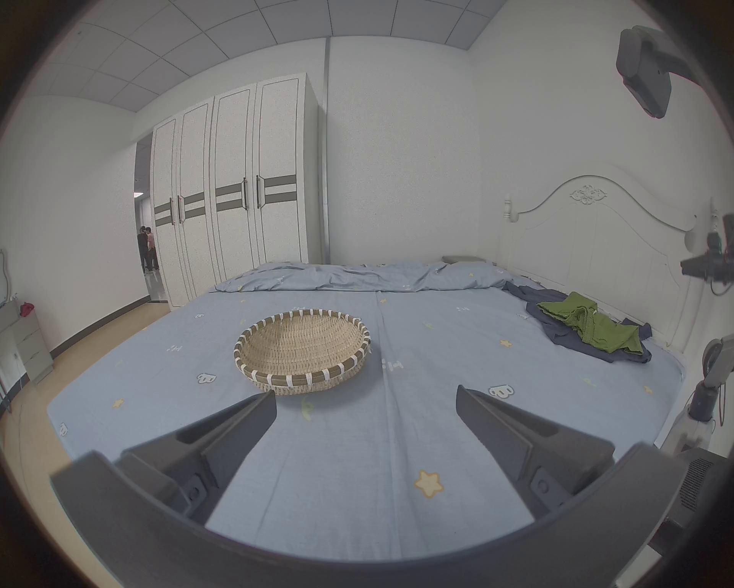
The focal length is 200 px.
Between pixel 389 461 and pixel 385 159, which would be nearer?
pixel 389 461

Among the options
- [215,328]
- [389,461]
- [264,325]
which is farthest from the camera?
[215,328]

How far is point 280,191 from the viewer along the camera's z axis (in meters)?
1.226

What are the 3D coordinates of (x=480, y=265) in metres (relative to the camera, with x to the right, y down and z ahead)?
(0.680, -0.173, 1.089)

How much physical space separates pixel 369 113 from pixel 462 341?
6.813 feet

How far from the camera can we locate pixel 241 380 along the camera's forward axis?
1.143 ft

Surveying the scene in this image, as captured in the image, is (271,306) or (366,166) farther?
(366,166)

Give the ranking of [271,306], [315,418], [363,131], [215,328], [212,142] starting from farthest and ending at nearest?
[363,131]
[212,142]
[271,306]
[215,328]
[315,418]

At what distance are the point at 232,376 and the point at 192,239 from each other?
159.7 centimetres

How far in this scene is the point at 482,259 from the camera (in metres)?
1.776

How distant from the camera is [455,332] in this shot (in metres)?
0.537

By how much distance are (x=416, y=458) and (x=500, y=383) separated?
0.239 m

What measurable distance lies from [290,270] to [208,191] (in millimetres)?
1052

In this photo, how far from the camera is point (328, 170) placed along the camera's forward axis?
1637mm

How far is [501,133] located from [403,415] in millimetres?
2064

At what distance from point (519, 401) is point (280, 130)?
179.8cm

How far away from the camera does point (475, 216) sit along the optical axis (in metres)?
1.817

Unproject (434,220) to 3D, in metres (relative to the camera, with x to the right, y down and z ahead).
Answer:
(0.656, -0.723, 1.820)

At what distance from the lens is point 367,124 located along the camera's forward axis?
1501 mm

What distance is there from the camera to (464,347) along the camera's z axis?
1.514ft

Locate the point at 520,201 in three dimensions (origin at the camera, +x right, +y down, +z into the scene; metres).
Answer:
(1.105, -0.671, 1.124)

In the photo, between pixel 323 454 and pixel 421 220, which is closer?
pixel 323 454

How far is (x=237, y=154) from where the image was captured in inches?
43.40
